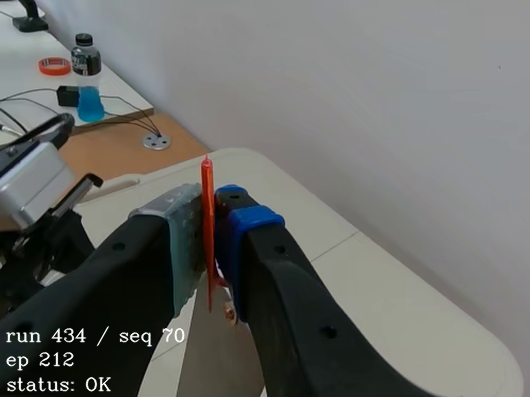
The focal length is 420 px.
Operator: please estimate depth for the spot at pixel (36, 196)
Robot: 20.2 centimetres
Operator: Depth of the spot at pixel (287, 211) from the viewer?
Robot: 64.4 centimetres
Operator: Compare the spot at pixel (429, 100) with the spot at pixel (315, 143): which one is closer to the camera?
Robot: the spot at pixel (429, 100)
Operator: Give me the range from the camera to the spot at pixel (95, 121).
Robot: 109.0 centimetres
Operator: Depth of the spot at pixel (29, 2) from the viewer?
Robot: 144.1 centimetres
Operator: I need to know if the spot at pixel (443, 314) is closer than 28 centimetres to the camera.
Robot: nope
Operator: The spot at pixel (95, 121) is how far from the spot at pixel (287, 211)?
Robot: 69.6 centimetres
